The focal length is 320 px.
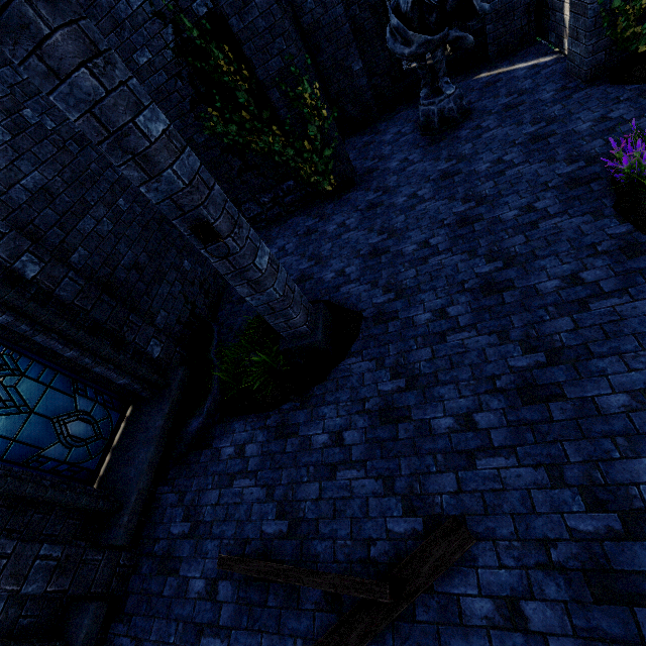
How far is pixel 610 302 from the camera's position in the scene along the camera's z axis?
11.3ft

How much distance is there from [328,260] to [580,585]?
17.4ft

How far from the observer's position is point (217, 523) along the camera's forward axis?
4039mm

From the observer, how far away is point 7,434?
3.79 meters

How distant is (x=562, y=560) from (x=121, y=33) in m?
9.50

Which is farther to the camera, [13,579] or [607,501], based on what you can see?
[13,579]

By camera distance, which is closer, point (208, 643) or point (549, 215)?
point (208, 643)

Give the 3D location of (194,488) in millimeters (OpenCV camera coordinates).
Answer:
(-1804, 2313, 4527)

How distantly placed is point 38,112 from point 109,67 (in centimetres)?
355

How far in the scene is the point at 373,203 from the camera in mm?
6715

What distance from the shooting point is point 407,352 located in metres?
4.23

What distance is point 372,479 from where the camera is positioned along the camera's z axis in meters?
3.49

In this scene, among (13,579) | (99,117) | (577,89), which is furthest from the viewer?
(577,89)

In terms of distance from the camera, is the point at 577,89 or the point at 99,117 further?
the point at 577,89

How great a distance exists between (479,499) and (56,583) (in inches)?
178

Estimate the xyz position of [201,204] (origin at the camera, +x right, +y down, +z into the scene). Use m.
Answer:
(-1.16, -1.13, 3.08)

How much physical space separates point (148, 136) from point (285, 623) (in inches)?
179

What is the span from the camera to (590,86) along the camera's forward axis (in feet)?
18.7

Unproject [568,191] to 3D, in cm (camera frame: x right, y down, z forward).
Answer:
(347, -186, 456)

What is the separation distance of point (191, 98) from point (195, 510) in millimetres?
7447

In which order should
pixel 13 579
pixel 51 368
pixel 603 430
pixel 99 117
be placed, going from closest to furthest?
pixel 99 117
pixel 603 430
pixel 13 579
pixel 51 368

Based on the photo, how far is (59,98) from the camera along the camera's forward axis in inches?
94.8

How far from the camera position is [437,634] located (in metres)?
2.57
